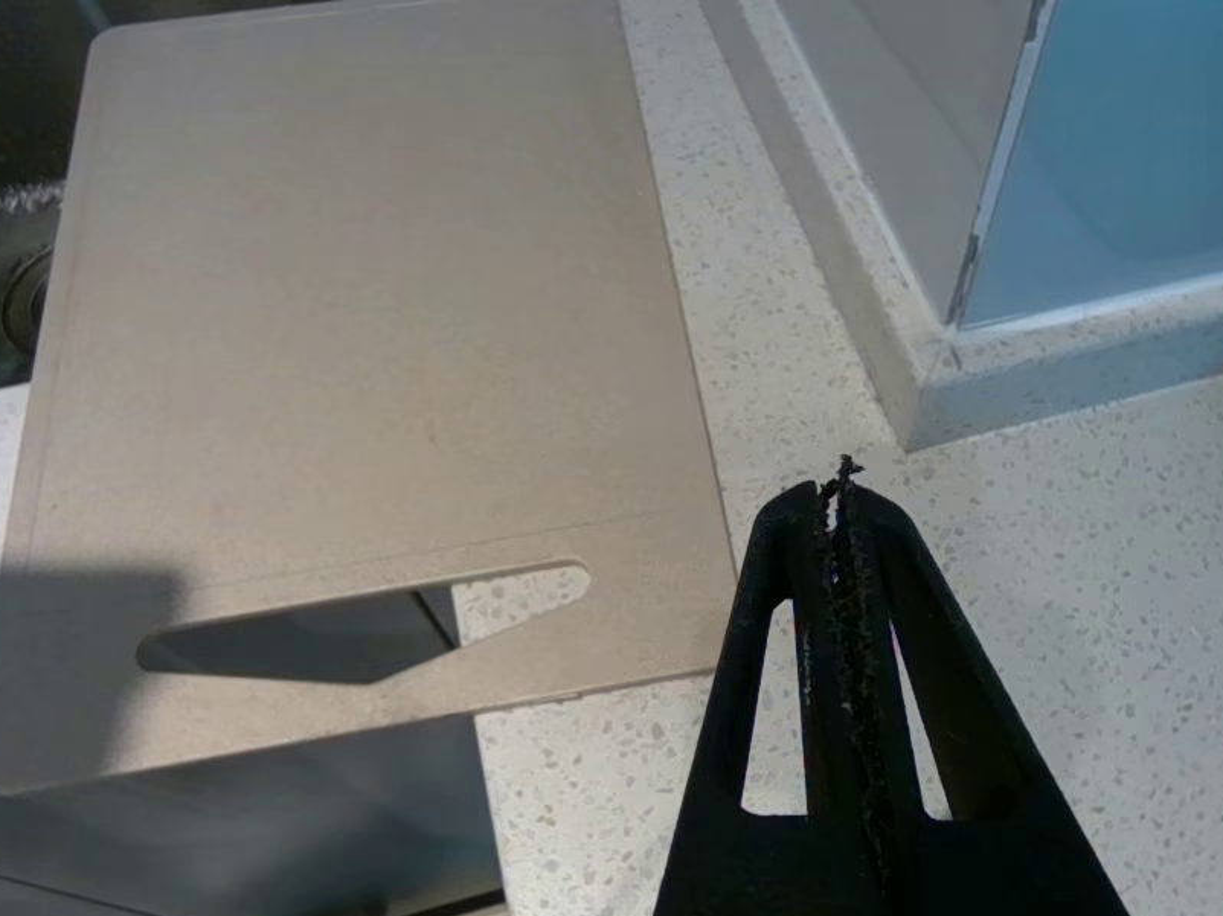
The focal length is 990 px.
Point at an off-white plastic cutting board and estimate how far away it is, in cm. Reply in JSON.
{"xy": [363, 398], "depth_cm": 38.9}
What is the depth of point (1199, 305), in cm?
34.8
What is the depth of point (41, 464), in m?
0.383
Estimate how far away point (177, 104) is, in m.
0.476
